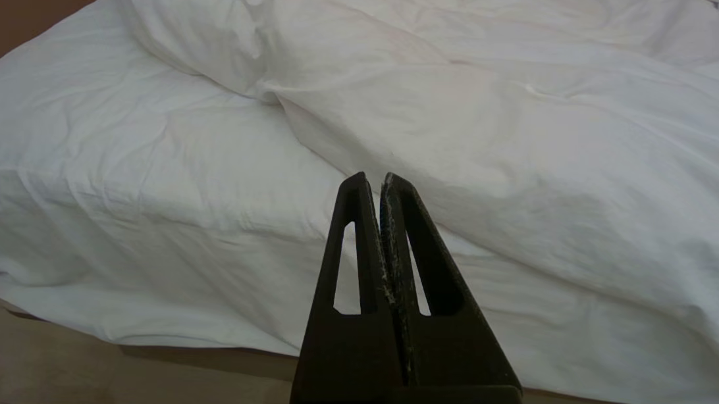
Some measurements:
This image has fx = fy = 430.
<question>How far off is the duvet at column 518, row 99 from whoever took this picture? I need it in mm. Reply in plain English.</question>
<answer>469 millimetres from the camera.</answer>
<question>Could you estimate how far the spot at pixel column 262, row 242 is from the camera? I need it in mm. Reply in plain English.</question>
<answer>Roughly 494 millimetres.</answer>
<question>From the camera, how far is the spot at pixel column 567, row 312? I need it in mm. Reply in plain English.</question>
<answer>Its depth is about 485 millimetres.</answer>
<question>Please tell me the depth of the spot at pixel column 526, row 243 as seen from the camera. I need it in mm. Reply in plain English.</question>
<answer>About 438 millimetres.</answer>
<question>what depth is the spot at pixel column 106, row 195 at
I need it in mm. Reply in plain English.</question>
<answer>500 millimetres from the camera.</answer>
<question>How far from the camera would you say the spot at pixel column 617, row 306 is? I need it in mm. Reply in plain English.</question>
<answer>The depth is 470 millimetres.</answer>
